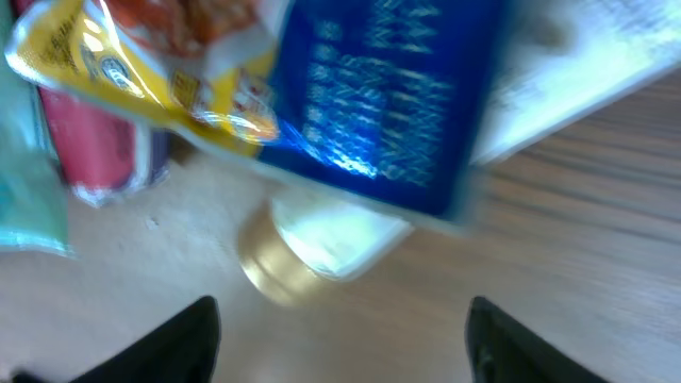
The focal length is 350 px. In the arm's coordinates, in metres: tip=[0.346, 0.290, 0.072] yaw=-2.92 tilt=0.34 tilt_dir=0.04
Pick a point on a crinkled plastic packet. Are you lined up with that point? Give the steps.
Crinkled plastic packet: at (327, 88)
Spot straight below the gripper: (369, 253)
Offset right in the picture ≈ -0.016 m
Offset up in the picture ≈ 0.058 m
Picture right, in the arm's axes = (cos(yaw), sin(yaw)) = (cos(-2.92), sin(-2.92)) = (-0.976, -0.220)
Picture up, in the arm's axes = (-sin(yaw), cos(yaw)) = (0.220, -0.976)
Move = offset right × picture right + offset up × picture up = -0.016 × (-0.976, -0.220) + 0.058 × (0.220, -0.976) = (0.028, -0.053) m
Target = tip + move = (0.346, 0.290) + (0.028, -0.053) = (0.374, 0.237) m
Length of the move = √(0.028² + (-0.053)²) = 0.060 m
Lined up (within 0.02 m)? 0.060 ≥ 0.02, so no
